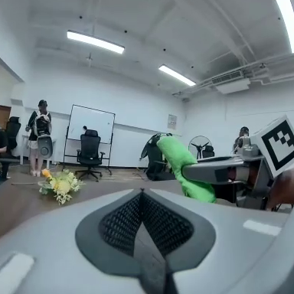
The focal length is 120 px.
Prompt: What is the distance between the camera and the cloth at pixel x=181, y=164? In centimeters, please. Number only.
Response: 20.8

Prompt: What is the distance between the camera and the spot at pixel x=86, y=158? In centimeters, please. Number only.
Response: 250.5

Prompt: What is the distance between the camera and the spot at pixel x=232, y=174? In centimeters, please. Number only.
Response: 15.8

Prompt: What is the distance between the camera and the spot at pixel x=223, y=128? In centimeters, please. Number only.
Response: 327.0

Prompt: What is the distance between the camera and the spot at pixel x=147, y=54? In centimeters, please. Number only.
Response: 243.8

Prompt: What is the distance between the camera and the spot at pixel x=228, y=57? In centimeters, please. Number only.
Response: 212.9

